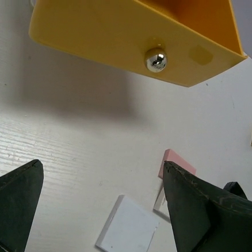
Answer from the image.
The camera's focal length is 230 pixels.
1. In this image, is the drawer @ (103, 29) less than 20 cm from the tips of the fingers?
yep
